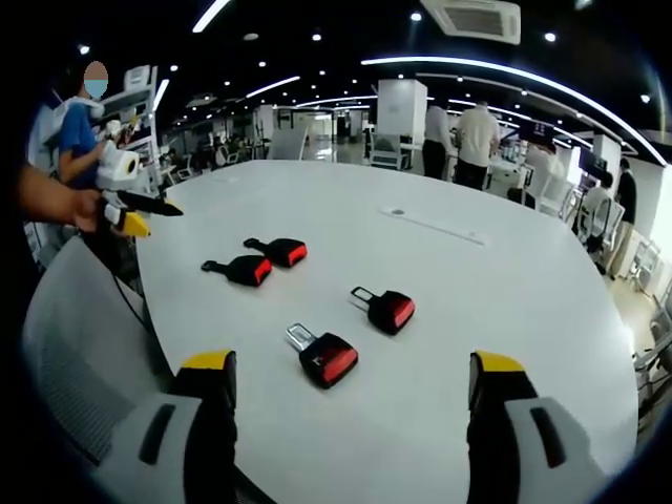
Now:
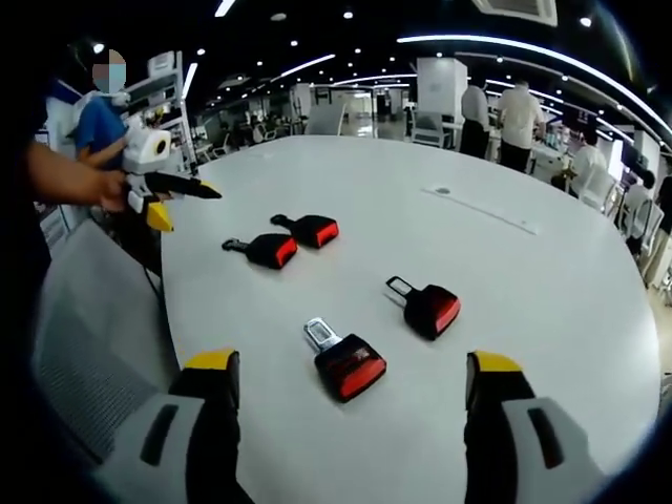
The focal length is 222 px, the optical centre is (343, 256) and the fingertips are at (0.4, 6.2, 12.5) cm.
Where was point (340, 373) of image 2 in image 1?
[321, 365]
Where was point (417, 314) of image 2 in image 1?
[378, 315]
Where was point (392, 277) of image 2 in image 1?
[355, 288]
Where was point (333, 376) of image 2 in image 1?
[315, 368]
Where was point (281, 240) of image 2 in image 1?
[258, 261]
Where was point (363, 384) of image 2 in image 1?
[341, 372]
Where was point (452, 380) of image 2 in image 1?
[414, 365]
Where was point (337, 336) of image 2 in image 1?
[315, 336]
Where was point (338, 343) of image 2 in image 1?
[316, 341]
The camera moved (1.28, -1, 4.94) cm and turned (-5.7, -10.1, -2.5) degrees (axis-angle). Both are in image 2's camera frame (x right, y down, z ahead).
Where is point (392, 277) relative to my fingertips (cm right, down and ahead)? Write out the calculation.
Match in image 1: (355, 288)
Lens distortion: small
With the camera's turn undone = (355, 288) rotated by (5.7, 10.1, 2.5) degrees = (394, 268)
Disparity in y = 268 − 277 = -9 px, too small to triangulate
Estimated depth ≈ 26.5 cm
Right of the camera = (x − centre x) × depth / focal length = (392 − 343) × 26.5 / 222 = 5.8 cm
Down from the camera = (y − centre y) × depth / focal length = (277 − 256) × 26.5 / 222 = 2.5 cm
Offset = (right, down, depth) − fingertips = (5.8, 2.5, 26.5) − (0.4, 6.2, 12.5) = (5.4, -3.7, 14.0) cm
Between the fingers? no
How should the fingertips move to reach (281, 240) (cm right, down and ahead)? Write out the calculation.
Match in image 1: (258, 261)
Lens distortion: too large to triangulate
Estimated depth ≈ 31.1 cm
Right of the camera ≈ -8.9 cm
Down from the camera ≈ -2.3 cm
Offset = (right, down, depth) − fingertips = (-8.9, -2.3, 31.1) − (0.4, 6.2, 12.5) = (-9.3, -8.5, 18.6) cm
Between the fingers? no
